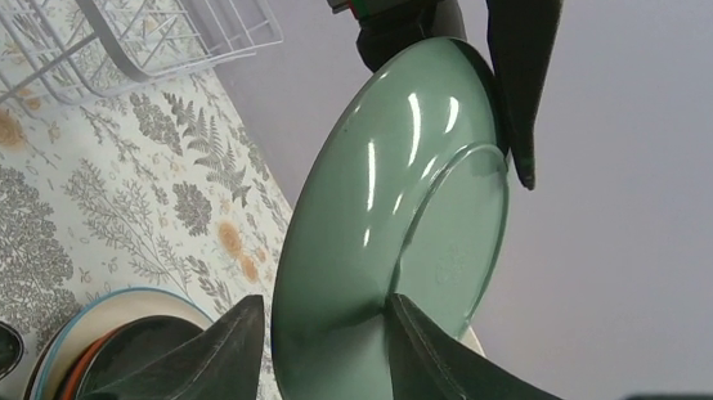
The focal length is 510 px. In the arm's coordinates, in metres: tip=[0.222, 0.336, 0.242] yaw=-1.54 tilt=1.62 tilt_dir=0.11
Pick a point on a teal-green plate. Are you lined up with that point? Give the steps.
Teal-green plate: pixel (400, 212)
Going straight down, the gripper lands at: (323, 306)
Error right in the image ≈ -0.005 m (measured in the arm's xy plane; from this camera angle, the point appears right of the landing spot)
Error up in the image ≈ 0.019 m
Image right, in the arm's axes = (cos(yaw), sin(yaw)) = (cos(-1.54), sin(-1.54)) = (0.031, -1.000)
Image up, in the arm's axes = (-sin(yaw), cos(yaw)) = (1.000, 0.031)
Move = error right * image right + error up * image up = -0.005 * (0.031, -1.000) + 0.019 * (1.000, 0.031) = (0.019, 0.006) m
Goal = tip + move = (0.222, 0.336) + (0.019, 0.006) = (0.241, 0.342) m
Length of the move = sqrt(0.019^2 + 0.006^2) = 0.01992 m
Lined up (within 0.02 m)? 0.01992 < 0.02, so yes
